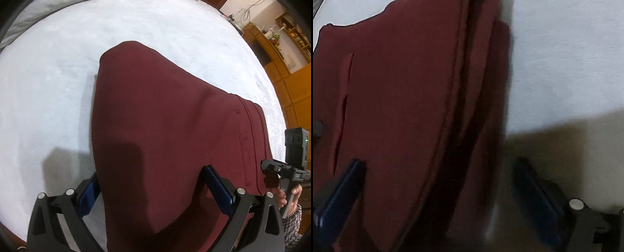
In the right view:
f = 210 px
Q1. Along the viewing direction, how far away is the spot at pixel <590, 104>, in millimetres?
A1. It's roughly 102 mm from the lens.

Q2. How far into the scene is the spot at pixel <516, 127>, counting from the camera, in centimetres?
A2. It's 12.7 cm away.

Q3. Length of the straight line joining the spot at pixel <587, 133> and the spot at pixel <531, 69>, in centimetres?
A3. It's about 5.3 cm.

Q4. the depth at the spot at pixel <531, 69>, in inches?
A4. Roughly 4.9 in.

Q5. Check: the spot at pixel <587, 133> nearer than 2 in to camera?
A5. nope

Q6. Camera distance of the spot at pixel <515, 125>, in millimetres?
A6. Close to 128 mm.

